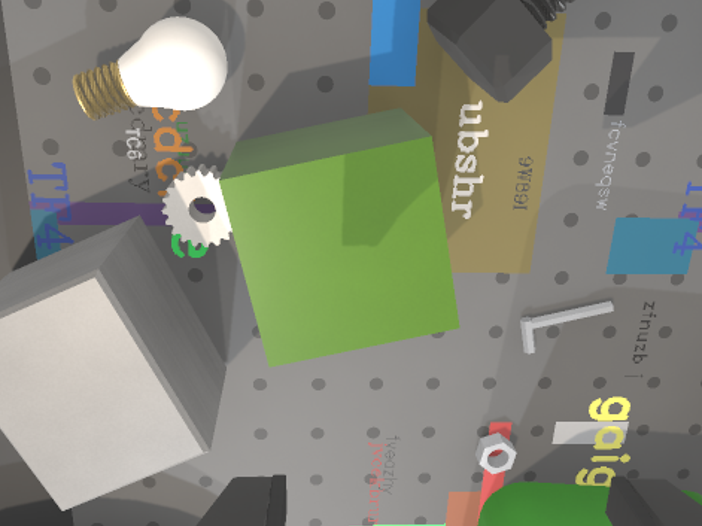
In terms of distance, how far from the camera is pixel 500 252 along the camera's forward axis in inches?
9.22

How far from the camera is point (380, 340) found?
0.18 m

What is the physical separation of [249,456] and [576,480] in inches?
5.16

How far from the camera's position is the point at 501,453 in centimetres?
26.3

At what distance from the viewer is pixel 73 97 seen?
0.21 meters

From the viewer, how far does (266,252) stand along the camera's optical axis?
0.17 metres

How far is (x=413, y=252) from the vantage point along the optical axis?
175 mm

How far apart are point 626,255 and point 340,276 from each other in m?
0.12

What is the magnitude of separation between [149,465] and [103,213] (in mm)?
82

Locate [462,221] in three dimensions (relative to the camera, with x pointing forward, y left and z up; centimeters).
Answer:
(22.9, -3.8, 1.4)

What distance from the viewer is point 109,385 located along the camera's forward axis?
0.599 feet

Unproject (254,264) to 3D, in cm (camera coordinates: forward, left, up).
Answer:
(17.3, 2.5, 0.0)

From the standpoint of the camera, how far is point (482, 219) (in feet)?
0.75
